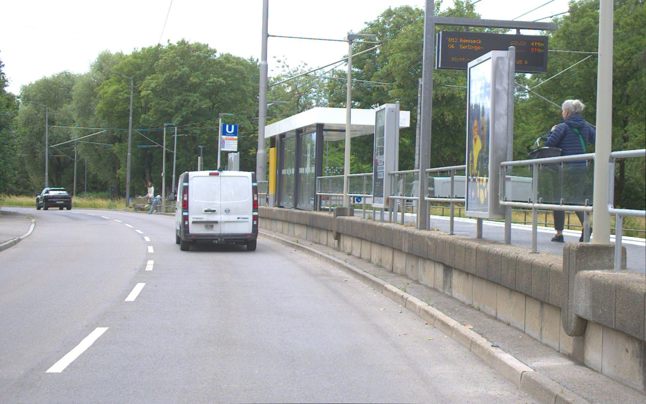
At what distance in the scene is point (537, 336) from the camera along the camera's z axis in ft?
35.1

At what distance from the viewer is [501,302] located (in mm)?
12286

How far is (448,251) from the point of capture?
14796mm

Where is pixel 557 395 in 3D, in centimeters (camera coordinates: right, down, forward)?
(164, 136, 800)

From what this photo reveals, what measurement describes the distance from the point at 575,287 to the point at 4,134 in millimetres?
49149

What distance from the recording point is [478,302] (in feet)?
44.0

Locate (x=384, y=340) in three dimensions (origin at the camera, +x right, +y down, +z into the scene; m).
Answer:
(0.65, 1.46, 11.85)

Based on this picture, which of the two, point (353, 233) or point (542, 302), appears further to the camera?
point (353, 233)

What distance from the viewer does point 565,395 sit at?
7.97m

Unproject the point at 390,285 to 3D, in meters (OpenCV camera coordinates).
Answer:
(1.03, 1.29, 17.11)

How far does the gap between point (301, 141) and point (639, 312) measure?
91.4 ft

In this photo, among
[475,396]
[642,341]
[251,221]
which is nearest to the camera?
[642,341]

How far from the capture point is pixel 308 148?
33898 mm

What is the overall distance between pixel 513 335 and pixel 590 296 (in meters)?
2.51

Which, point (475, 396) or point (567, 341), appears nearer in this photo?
point (475, 396)

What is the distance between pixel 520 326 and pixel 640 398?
11.9 feet

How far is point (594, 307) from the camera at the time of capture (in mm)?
8577

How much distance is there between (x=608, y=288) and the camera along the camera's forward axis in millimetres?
8260

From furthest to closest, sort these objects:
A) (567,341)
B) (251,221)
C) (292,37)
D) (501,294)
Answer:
1. (292,37)
2. (251,221)
3. (501,294)
4. (567,341)

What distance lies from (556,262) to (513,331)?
3.50ft

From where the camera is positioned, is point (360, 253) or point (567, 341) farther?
point (360, 253)

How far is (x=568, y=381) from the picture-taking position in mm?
8526

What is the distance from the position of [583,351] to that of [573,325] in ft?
0.81
